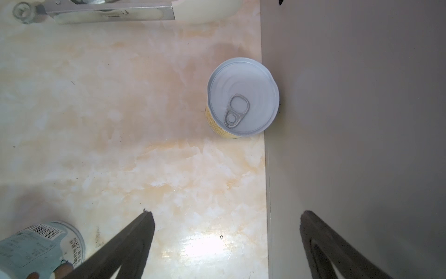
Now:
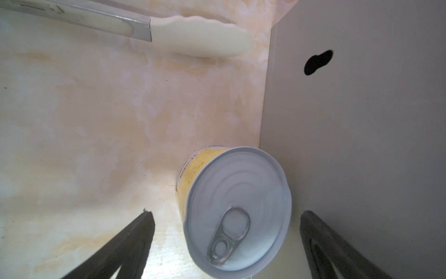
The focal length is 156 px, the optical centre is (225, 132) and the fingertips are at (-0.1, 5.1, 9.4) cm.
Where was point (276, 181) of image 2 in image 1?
[264, 78]
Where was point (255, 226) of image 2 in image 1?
[254, 107]
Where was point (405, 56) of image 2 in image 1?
out of view
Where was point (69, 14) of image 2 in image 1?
[131, 13]
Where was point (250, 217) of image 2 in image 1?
[249, 102]
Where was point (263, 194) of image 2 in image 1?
[256, 87]
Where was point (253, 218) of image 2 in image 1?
[251, 102]
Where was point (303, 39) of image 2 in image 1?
out of view
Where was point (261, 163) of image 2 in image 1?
[252, 67]
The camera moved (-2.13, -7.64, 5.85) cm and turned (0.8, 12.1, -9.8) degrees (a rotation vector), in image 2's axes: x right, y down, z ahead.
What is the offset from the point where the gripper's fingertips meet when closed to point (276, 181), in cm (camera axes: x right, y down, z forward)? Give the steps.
Same point in image 1: (264, 78)
Lens distortion: small, but non-square pixels can throw off triangulation
Depth ≈ 10.8 cm
Right of the camera ≈ 3.5 cm
Down from the camera ≈ 3.1 cm
Offset = (right, down, depth) - fingertips = (3.5, 3.1, 10.8) - (-0.1, 5.1, 9.4) = (3.6, -2.0, 1.4) cm
Would closing now pinch that exact spot? no
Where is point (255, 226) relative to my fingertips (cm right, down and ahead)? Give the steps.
Same point in image 1: (254, 107)
Lens distortion: small, but non-square pixels can throw off triangulation
Depth ≈ 10.3 cm
Right of the camera ≈ 2.0 cm
Down from the camera ≈ 5.8 cm
Offset = (right, down, depth) - fingertips = (2.0, 5.8, 10.3) - (-0.1, 5.1, 9.4) = (2.1, 0.7, 0.9) cm
Would closing now pinch that exact spot? maybe
